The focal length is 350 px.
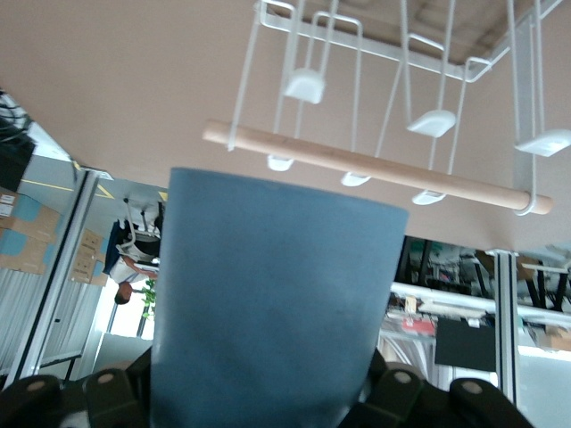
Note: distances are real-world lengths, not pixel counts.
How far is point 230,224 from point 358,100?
0.40 m

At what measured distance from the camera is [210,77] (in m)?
0.44

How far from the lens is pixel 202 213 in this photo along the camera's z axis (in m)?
0.09

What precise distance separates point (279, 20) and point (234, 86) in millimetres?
137

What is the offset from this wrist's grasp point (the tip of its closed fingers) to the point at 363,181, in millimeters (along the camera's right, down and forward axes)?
(76, -94, 136)

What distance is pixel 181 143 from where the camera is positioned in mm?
638

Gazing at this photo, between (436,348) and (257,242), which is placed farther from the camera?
(436,348)

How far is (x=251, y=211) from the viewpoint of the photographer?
86mm

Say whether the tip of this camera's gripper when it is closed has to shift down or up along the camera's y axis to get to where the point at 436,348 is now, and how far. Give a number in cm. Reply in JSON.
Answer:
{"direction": "down", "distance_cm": 81.5}

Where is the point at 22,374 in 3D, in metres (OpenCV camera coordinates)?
(-0.563, 0.332, 0.728)

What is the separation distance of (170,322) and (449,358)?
259.9 centimetres

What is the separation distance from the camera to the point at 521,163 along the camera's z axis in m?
0.26

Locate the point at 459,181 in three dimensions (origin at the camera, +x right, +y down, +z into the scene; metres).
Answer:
(0.120, -0.025, 0.241)

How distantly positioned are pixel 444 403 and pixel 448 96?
0.39 meters

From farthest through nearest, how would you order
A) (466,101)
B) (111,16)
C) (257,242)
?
(466,101) → (111,16) → (257,242)

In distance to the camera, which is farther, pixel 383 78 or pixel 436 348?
pixel 436 348

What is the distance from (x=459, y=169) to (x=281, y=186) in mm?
569

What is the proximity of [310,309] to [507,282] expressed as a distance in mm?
1098

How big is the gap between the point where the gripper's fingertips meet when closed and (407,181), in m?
0.15

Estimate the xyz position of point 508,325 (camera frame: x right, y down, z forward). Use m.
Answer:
(0.602, 0.296, 0.939)

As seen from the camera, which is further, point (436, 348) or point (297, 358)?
point (436, 348)

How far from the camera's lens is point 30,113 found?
616mm

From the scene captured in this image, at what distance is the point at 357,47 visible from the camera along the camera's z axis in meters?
0.35

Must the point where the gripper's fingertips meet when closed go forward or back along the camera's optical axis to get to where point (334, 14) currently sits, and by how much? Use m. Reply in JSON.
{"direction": "forward", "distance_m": 0.151}

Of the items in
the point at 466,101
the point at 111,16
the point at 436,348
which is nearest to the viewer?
the point at 111,16

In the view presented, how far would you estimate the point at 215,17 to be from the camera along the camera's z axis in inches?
13.74

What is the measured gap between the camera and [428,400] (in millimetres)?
104
